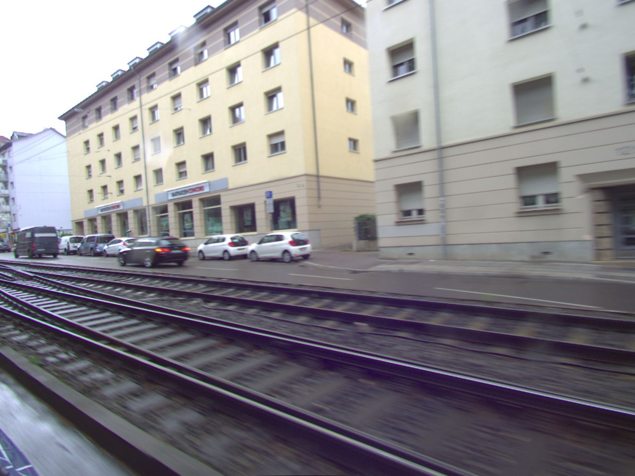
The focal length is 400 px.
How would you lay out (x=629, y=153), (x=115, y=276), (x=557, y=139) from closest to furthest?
(x=629, y=153)
(x=557, y=139)
(x=115, y=276)

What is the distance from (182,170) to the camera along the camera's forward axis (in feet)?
109

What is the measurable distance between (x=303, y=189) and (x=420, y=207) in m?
9.18

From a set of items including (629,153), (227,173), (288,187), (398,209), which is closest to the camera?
(629,153)

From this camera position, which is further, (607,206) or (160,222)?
(160,222)

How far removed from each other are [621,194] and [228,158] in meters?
23.1

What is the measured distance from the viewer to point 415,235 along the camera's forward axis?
16739mm

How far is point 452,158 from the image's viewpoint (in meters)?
15.6

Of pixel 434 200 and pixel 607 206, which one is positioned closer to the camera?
pixel 607 206

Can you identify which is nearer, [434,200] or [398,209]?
[434,200]

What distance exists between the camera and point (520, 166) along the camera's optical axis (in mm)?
14535

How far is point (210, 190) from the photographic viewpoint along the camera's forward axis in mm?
30218

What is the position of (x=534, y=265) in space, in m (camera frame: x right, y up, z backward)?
(6.89, -0.86, -12.81)

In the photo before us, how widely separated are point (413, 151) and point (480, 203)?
11.3ft

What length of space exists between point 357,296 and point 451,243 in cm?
897

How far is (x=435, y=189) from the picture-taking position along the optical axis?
16120 mm

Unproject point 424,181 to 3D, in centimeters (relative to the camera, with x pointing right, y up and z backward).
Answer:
(438, 224, -1639)

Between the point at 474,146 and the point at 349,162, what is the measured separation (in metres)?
13.8

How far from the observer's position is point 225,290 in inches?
410

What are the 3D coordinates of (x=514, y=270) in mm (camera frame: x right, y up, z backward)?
(6021, -957, -12301)

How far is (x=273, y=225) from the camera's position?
89.4 feet

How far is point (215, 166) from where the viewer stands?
97.7 feet

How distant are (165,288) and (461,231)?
437 inches
